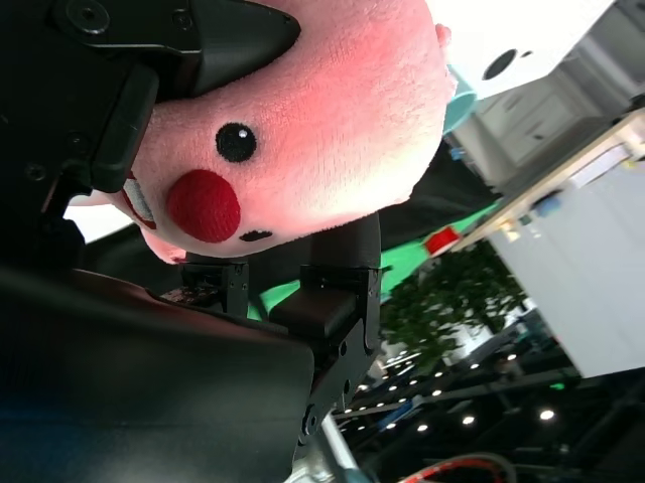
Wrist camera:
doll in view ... true
